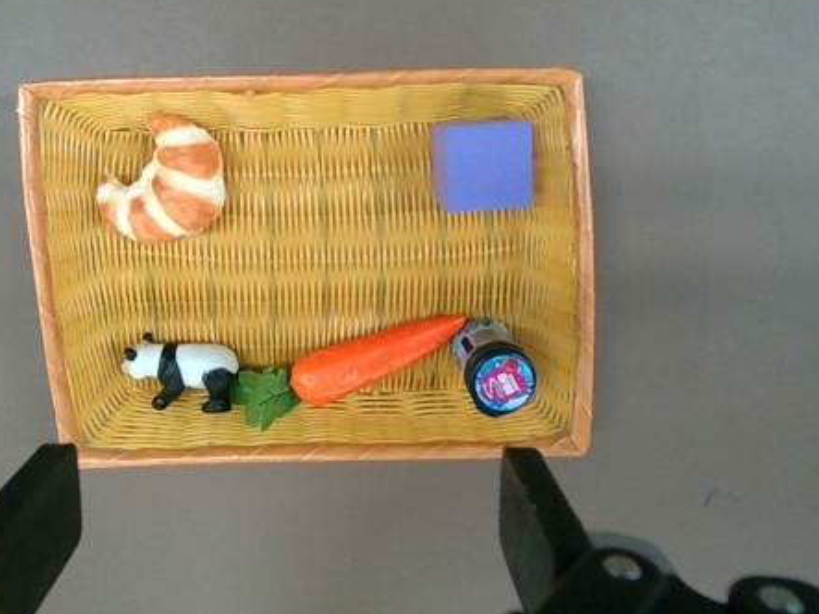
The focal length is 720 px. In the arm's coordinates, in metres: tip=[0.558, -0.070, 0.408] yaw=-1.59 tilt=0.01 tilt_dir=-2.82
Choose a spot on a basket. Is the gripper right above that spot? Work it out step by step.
Basket: at (331, 246)
Where the gripper would land: (321, 248)
Error right in the picture ≈ 0.008 m
Error up in the picture ≈ 0.001 m
Picture right, in the arm's axes = (cos(yaw), sin(yaw)) = (cos(-1.59), sin(-1.59)) = (-0.019, -1.000)
Picture up, in the arm's axes = (-sin(yaw), cos(yaw)) = (1.000, -0.019)
Move = error right × picture right + error up × picture up = 0.008 × (-0.019, -1.000) + 0.001 × (1.000, -0.019) = (0.001, -0.008) m
Target = tip + move = (0.558, -0.070) + (0.001, -0.008) = (0.559, -0.078) m
Length of the move = √(0.001² + (-0.008)²) = 0.008 m
Lined up (within 0.02 m)? 0.008 < 0.02, so yes
